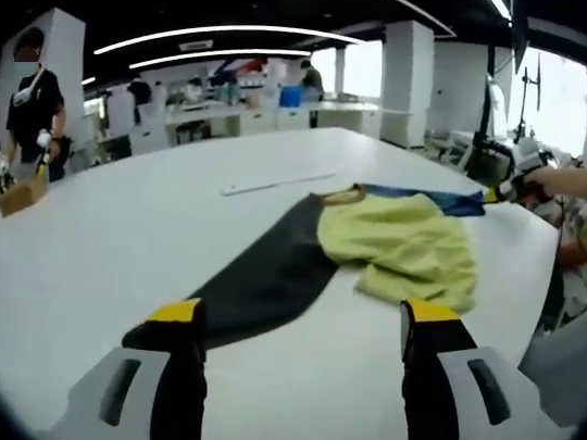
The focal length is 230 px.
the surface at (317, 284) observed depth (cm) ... 27.5
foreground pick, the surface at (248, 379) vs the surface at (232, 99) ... surface at (248, 379)
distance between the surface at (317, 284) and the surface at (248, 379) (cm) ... 14.3
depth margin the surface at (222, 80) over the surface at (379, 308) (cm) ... 470.4
